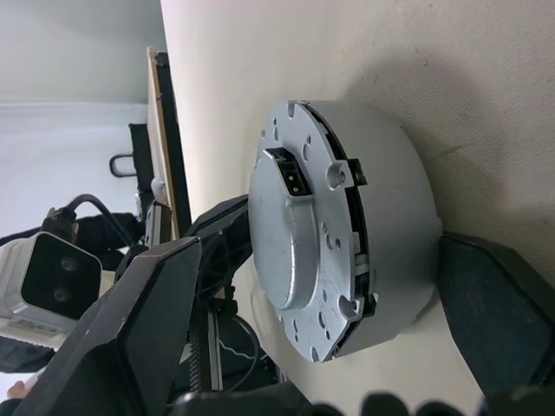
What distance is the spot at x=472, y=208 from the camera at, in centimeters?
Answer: About 9.2 centimeters.
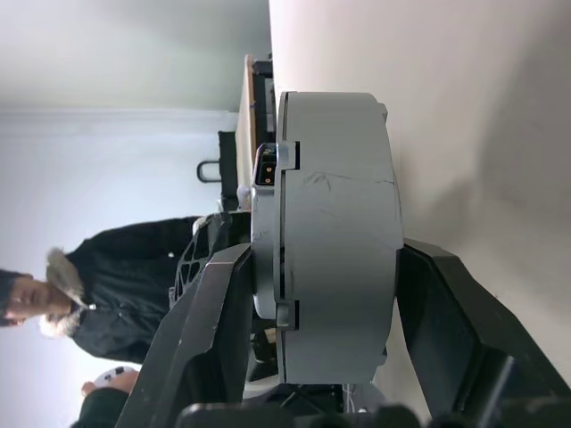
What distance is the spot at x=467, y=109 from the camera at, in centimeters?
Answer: About 14.2 centimeters.
